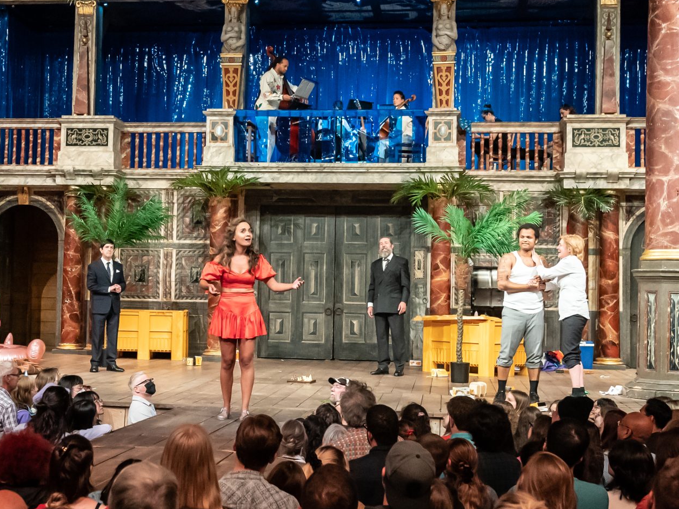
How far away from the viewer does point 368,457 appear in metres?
4.51

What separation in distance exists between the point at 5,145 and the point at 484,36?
28.4ft

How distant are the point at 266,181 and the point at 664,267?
302 inches

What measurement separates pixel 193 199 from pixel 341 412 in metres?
11.2

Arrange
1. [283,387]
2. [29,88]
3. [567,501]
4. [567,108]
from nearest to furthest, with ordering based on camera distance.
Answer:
1. [567,501]
2. [283,387]
3. [567,108]
4. [29,88]

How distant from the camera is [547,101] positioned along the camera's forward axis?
61.4 feet

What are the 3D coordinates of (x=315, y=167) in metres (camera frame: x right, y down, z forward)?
(-0.36, -1.33, 15.75)

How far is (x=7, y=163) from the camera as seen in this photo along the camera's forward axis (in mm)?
16769

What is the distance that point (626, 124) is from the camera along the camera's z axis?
617 inches

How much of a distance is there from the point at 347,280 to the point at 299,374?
340 centimetres

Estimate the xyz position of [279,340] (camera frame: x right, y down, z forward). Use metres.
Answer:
(-0.95, 1.36, 16.61)

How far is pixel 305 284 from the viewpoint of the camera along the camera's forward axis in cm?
1650

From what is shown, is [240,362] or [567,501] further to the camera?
[240,362]

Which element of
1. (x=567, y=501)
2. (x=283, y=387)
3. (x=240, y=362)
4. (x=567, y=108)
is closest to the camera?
(x=567, y=501)

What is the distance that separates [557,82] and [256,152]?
231 inches

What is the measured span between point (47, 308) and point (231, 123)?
5591mm

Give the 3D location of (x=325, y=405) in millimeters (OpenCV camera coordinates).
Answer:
(-81, 876, 6119)

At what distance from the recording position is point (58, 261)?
17.9 m

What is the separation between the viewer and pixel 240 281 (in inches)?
332

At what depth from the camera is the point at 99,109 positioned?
18.9 meters

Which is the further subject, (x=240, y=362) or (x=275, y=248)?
(x=275, y=248)

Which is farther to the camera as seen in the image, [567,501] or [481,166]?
[481,166]

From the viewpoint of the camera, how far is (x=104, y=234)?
16.1 m
